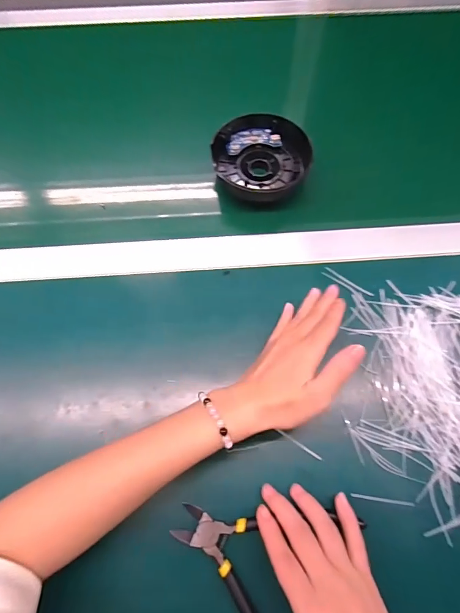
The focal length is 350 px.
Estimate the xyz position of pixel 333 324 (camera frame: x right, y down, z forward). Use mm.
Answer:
(90, 16, 299)

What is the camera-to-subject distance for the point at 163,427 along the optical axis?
0.270 m

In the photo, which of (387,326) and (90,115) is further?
(90,115)

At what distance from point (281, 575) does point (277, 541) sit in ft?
0.068

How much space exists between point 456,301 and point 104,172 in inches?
42.07

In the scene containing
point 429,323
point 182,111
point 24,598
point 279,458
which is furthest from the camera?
point 182,111

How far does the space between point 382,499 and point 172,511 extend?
181 mm

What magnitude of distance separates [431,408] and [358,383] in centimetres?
6.9

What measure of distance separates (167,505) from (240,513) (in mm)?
63

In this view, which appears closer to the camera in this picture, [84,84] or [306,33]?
[306,33]

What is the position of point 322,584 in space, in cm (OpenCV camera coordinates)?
(6.6, 19.7, 24.3)

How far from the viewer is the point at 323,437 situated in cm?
31.4

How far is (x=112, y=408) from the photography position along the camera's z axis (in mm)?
325

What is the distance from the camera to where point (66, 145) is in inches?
40.49

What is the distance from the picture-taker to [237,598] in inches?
10.40

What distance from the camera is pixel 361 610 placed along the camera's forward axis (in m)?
0.235

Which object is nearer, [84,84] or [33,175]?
[84,84]

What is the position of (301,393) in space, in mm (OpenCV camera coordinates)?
(53, 65, 256)

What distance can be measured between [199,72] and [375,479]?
1.070 m

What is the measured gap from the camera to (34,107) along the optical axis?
0.929m

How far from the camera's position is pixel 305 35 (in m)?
0.695

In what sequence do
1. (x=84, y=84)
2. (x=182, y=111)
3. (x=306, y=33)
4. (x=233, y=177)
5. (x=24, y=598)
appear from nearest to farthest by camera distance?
(x=24, y=598) → (x=233, y=177) → (x=306, y=33) → (x=84, y=84) → (x=182, y=111)

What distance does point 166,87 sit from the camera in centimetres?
99.7
